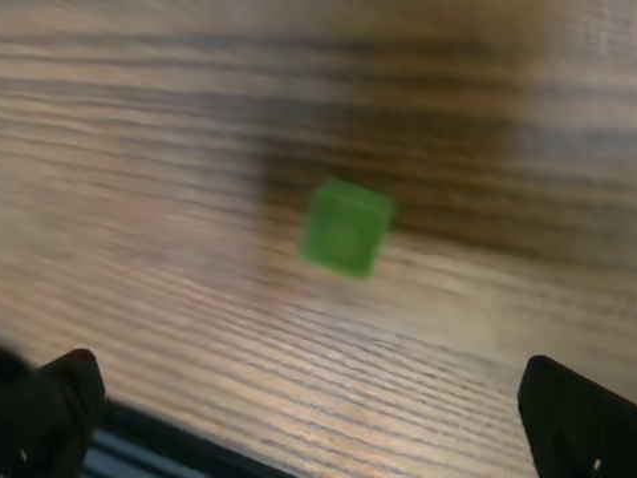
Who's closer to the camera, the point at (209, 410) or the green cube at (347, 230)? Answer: the green cube at (347, 230)
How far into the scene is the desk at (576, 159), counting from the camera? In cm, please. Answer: 14.8 centimeters
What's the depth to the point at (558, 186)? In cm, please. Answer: 15.1 centimeters
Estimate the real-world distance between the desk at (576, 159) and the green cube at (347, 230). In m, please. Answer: 0.081 meters
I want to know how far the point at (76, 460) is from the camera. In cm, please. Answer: 8.8 centimeters
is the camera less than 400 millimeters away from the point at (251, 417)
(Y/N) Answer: Y
